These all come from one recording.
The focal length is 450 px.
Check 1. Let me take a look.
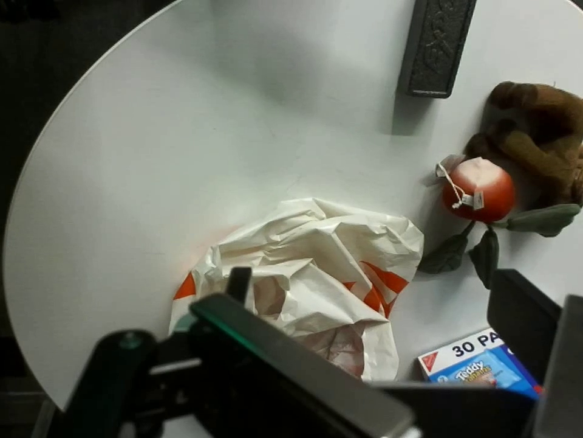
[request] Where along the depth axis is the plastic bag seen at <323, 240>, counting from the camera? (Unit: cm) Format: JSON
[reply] {"estimate_cm": 53.6}
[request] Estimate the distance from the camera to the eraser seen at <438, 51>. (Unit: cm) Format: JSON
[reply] {"estimate_cm": 46.7}
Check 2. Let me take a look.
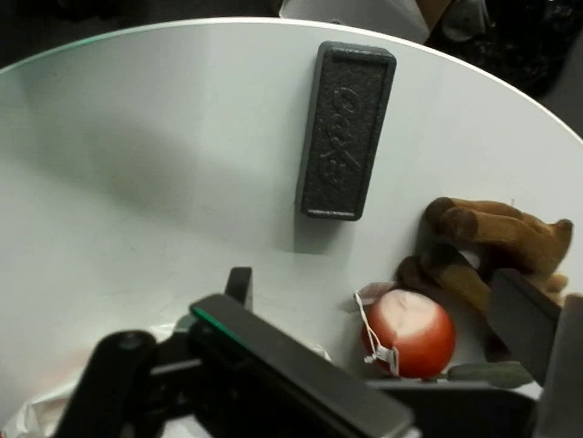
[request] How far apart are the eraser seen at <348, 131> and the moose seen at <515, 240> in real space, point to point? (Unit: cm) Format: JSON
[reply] {"estimate_cm": 16.1}
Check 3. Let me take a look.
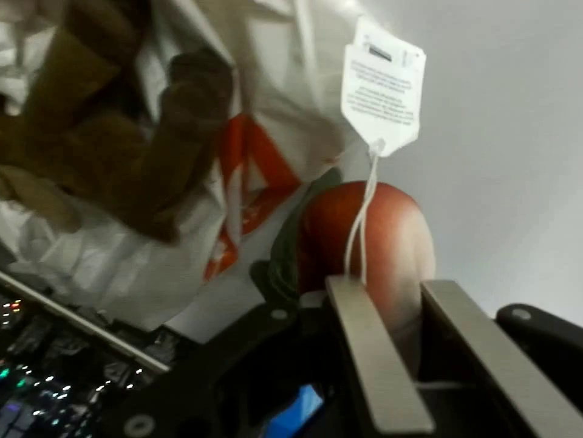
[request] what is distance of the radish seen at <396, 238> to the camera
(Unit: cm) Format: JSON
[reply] {"estimate_cm": 12.0}
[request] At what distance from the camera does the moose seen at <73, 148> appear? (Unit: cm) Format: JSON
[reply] {"estimate_cm": 23.0}
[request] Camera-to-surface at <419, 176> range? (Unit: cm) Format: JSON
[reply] {"estimate_cm": 26.8}
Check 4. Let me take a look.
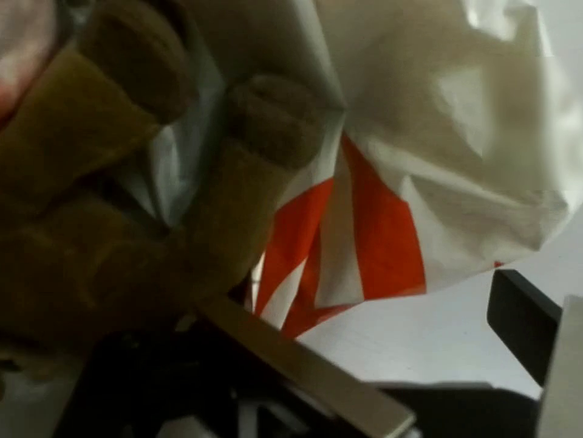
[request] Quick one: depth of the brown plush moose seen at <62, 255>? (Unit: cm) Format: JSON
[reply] {"estimate_cm": 12.7}
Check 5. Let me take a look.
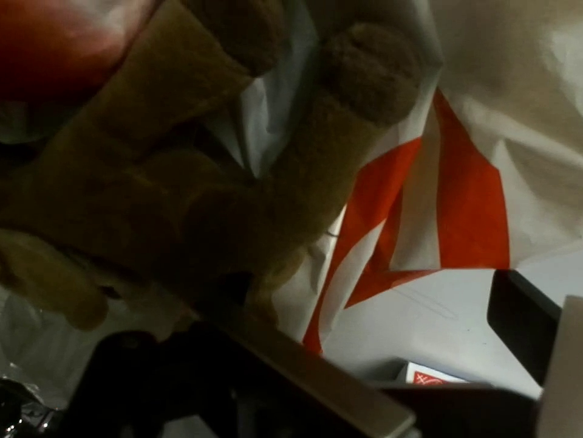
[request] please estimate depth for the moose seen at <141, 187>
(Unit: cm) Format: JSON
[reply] {"estimate_cm": 13.9}
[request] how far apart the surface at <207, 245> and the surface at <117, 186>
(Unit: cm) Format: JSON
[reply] {"estimate_cm": 3.4}
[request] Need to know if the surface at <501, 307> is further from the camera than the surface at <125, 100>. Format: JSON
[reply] {"estimate": true}
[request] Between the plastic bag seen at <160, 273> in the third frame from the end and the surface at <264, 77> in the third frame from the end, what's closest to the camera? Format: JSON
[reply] {"estimate": "surface at <264, 77> in the third frame from the end"}
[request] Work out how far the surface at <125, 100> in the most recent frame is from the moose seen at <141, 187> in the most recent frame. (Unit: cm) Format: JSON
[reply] {"estimate_cm": 2.7}
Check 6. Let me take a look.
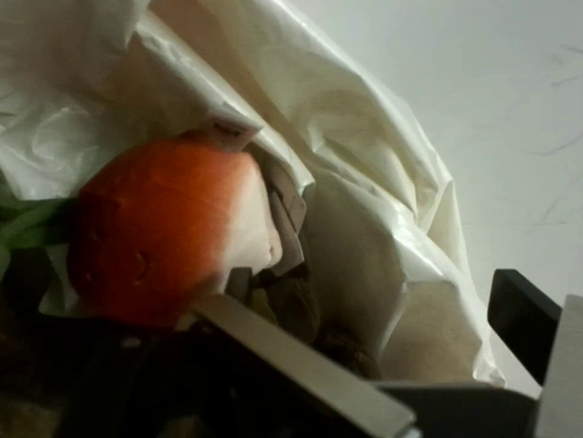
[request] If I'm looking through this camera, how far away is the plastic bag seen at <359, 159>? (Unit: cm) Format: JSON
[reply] {"estimate_cm": 17.4}
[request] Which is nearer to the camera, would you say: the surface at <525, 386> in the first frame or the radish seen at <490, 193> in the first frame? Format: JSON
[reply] {"estimate": "radish seen at <490, 193> in the first frame"}
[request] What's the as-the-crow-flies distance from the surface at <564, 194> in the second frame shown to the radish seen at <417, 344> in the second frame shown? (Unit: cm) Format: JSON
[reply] {"estimate_cm": 19.1}
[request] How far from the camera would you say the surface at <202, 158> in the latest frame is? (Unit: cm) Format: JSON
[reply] {"estimate_cm": 15.9}
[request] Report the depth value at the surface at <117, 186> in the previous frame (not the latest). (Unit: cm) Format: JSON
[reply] {"estimate_cm": 14.0}
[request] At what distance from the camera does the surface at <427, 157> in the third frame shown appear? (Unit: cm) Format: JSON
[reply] {"estimate_cm": 25.5}
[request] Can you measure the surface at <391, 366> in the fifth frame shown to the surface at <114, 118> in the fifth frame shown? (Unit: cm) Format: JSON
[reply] {"estimate_cm": 25.6}
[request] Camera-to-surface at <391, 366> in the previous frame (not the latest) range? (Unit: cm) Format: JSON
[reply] {"estimate_cm": 31.2}
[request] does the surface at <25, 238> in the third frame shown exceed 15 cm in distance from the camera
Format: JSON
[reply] {"estimate": true}
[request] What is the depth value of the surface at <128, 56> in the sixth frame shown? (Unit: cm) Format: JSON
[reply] {"estimate_cm": 16.6}
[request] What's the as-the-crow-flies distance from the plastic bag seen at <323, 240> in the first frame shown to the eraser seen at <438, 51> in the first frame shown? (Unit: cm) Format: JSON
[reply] {"estimate_cm": 24.1}
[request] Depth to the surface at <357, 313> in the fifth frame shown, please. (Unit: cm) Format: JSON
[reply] {"estimate_cm": 28.0}
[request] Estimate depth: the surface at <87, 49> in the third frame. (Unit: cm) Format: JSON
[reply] {"estimate_cm": 20.3}
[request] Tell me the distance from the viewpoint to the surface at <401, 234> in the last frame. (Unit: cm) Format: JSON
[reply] {"estimate_cm": 17.1}
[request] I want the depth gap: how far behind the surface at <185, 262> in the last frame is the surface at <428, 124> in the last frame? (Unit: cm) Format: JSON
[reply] {"estimate_cm": 4.6}
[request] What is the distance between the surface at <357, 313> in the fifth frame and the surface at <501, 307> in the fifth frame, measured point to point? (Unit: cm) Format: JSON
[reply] {"estimate_cm": 13.1}
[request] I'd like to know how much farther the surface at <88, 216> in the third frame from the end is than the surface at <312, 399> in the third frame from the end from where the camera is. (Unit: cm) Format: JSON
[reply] {"estimate_cm": 5.0}
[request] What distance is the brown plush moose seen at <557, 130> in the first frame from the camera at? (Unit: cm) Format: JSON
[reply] {"estimate_cm": 51.9}
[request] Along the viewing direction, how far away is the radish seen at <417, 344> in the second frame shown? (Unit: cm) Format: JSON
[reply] {"estimate_cm": 37.4}
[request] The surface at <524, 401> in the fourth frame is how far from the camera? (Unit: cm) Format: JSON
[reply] {"estimate_cm": 9.0}
